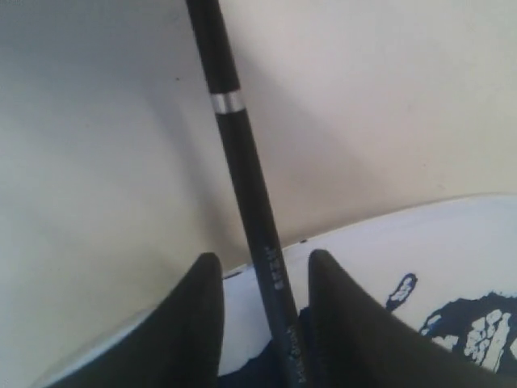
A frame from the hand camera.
Query: For the next grasp on the spot at (477, 323), shift left or shift right?
Result: right
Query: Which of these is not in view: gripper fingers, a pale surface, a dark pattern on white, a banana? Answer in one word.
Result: Banana
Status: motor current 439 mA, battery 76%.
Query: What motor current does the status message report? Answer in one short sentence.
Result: The motor current is 439 mA.
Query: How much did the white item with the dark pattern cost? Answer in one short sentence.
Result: I can't tell its price from a photo.
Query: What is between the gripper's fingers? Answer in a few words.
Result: A thin black stick with a silver band
Query: how far till the fingertips are even with the spot at (477, 323)
Answer in mm. A rough figure will do. Just the number.
Result: 57
